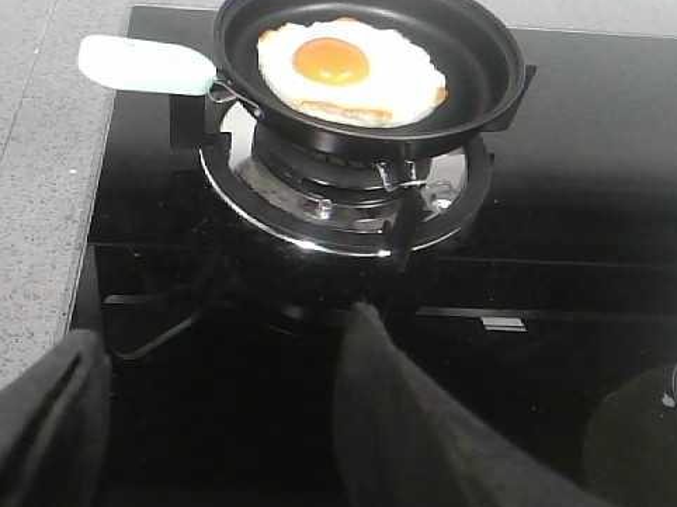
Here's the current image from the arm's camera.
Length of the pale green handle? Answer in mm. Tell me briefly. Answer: 63 mm end to end.
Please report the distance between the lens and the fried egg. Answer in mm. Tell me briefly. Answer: Around 368 mm.
